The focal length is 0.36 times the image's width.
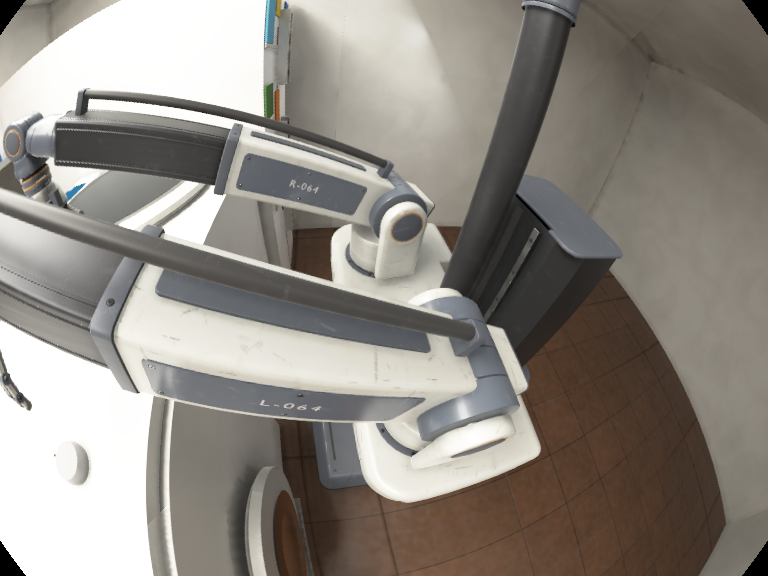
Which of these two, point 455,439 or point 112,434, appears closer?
point 455,439

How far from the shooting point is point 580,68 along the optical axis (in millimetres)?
1473

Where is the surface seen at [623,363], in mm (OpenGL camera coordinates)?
(2101, -662, -1725)

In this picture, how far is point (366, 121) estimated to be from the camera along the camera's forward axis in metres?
1.757

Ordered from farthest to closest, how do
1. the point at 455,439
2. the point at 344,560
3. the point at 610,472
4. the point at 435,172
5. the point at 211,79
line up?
the point at 435,172 > the point at 610,472 > the point at 344,560 > the point at 211,79 > the point at 455,439

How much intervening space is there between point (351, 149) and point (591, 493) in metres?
2.088

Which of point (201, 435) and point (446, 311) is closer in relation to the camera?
point (446, 311)

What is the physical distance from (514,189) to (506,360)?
0.199m

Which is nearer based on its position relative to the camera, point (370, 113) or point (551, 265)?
point (551, 265)

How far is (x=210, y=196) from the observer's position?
70.9 cm

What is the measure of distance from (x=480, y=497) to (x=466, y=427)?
4.438 ft

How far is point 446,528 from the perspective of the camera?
0.956 metres

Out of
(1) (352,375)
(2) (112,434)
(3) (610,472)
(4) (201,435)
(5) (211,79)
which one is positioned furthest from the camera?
(3) (610,472)

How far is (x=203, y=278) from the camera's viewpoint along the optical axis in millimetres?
120

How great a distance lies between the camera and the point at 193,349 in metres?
0.113

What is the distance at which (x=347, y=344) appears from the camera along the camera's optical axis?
17.3 centimetres

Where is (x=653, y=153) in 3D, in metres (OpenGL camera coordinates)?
(2.983, 1.489, -1.750)

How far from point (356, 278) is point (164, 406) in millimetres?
444

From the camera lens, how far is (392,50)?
1378 millimetres

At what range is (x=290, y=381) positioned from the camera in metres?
0.140

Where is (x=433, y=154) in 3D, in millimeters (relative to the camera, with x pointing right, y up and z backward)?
(403, 1088, -2055)

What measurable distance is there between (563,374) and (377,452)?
6.159ft

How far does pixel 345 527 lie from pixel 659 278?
3574 millimetres
